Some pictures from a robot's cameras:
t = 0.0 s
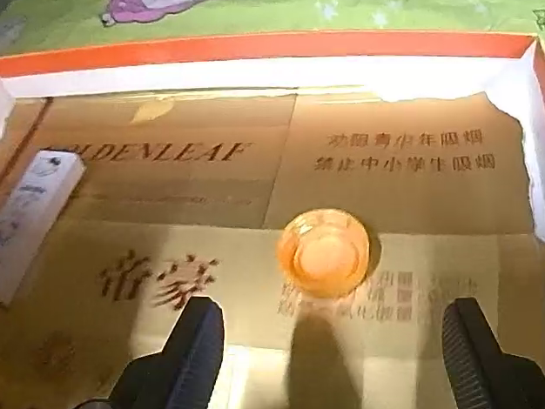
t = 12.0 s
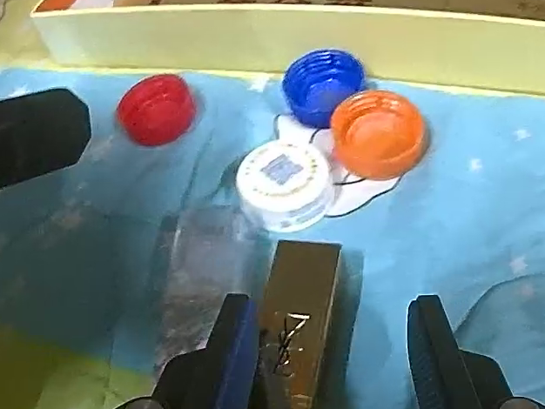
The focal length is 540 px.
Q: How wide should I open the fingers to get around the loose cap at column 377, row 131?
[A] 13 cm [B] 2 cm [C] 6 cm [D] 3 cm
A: D
